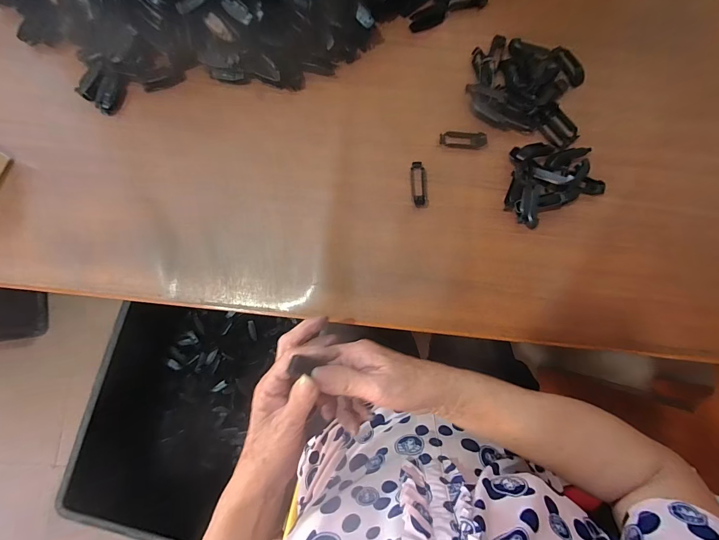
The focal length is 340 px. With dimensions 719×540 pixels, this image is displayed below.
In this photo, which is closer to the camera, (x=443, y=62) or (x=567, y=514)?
(x=567, y=514)

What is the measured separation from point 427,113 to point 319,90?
0.14 m

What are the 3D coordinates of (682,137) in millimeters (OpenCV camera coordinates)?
(404, -166, 431)

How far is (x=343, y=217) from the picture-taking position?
423 mm

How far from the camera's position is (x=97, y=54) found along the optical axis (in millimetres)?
427

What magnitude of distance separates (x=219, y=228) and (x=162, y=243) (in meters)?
0.07

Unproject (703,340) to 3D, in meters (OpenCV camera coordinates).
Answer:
(0.418, 0.085, 0.419)

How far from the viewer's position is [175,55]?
1.389 ft

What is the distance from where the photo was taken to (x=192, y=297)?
411mm

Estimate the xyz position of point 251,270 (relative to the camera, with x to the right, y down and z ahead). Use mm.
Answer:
(-131, 1, 419)

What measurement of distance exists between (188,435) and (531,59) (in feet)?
3.60

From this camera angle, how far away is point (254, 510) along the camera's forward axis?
0.30 m

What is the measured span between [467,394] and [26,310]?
1232 millimetres

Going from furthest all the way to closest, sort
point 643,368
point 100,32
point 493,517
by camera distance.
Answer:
point 643,368 > point 100,32 > point 493,517

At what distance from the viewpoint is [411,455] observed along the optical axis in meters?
0.35

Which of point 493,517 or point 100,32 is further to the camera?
point 100,32

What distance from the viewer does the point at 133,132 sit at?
1.434 ft

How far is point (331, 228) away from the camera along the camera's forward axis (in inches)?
16.64

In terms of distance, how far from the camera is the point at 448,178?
0.43 m

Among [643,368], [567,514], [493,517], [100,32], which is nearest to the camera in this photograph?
[493,517]

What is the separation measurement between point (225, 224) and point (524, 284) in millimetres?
372

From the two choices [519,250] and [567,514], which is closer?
[567,514]

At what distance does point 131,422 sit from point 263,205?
88.8cm
